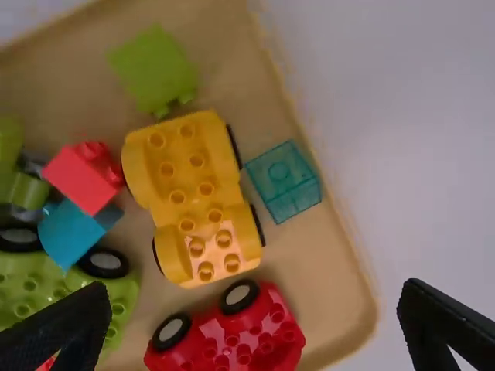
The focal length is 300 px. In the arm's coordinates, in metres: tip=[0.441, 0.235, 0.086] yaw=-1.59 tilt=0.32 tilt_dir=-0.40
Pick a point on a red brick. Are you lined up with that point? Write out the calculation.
Red brick: pixel (81, 175)
Going straight down, the gripper lands at: (239, 231)
Gap right in the image: about -0.077 m
Gap up in the image: about 0.033 m
Image right, in the arm's axes = (cos(yaw), sin(yaw)) = (cos(-1.59), sin(-1.59)) = (-0.019, -1.000)
Image up, in the arm's axes = (-sin(yaw), cos(yaw)) = (1.000, -0.019)
Move = gap right * image right + gap up * image up = -0.077 * (-0.019, -1.000) + 0.033 * (1.000, -0.019) = (0.034, 0.076) m
Goal = tip + move = (0.441, 0.235) + (0.034, 0.076) = (0.475, 0.311) m
Length of the move = sqrt(0.034^2 + 0.076^2) = 0.083 m
Lined up (within 0.02 m)? 0.083 >= 0.02, so no
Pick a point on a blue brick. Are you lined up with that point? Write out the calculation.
Blue brick: pixel (73, 233)
Going straight down, the gripper lands at: (239, 231)
Gap right in the image: about -0.084 m
Gap up in the image: about 0.003 m
Image right, in the arm's axes = (cos(yaw), sin(yaw)) = (cos(-1.59), sin(-1.59)) = (-0.019, -1.000)
Image up, in the arm's axes = (-sin(yaw), cos(yaw)) = (1.000, -0.019)
Move = gap right * image right + gap up * image up = -0.084 * (-0.019, -1.000) + 0.003 * (1.000, -0.019) = (0.005, 0.084) m
Goal = tip + move = (0.441, 0.235) + (0.005, 0.084) = (0.446, 0.319) m
Length of the move = sqrt(0.005^2 + 0.084^2) = 0.084 m
Lined up (within 0.02 m)? 0.084 >= 0.02, so no
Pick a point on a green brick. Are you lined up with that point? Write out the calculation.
Green brick: pixel (155, 68)
Going straight down, the gripper lands at: (239, 231)
Gap right in the image: about -0.041 m
Gap up in the image: about 0.086 m
Image right, in the arm's axes = (cos(yaw), sin(yaw)) = (cos(-1.59), sin(-1.59)) = (-0.019, -1.000)
Image up, in the arm's axes = (-sin(yaw), cos(yaw)) = (1.000, -0.019)
Move = gap right * image right + gap up * image up = -0.041 * (-0.019, -1.000) + 0.086 * (1.000, -0.019) = (0.087, 0.039) m
Goal = tip + move = (0.441, 0.235) + (0.087, 0.039) = (0.528, 0.274) m
Length of the move = sqrt(0.087^2 + 0.039^2) = 0.095 m
Lined up (within 0.02 m)? 0.095 >= 0.02, so no
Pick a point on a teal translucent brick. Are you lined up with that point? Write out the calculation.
Teal translucent brick: pixel (285, 180)
Going straight down, the gripper lands at: (239, 231)
Gap right in the image: about 0.031 m
Gap up in the image: about 0.025 m
Image right, in the arm's axes = (cos(yaw), sin(yaw)) = (cos(-1.59), sin(-1.59)) = (-0.019, -1.000)
Image up, in the arm's axes = (-sin(yaw), cos(yaw)) = (1.000, -0.019)
Move = gap right * image right + gap up * image up = 0.031 * (-0.019, -1.000) + 0.025 * (1.000, -0.019) = (0.024, -0.031) m
Goal = tip + move = (0.441, 0.235) + (0.024, -0.031) = (0.465, 0.204) m
Length of the move = sqrt(0.024^2 + (-0.031)^2) = 0.039 m
Lined up (within 0.02 m)? 0.039 >= 0.02, so no
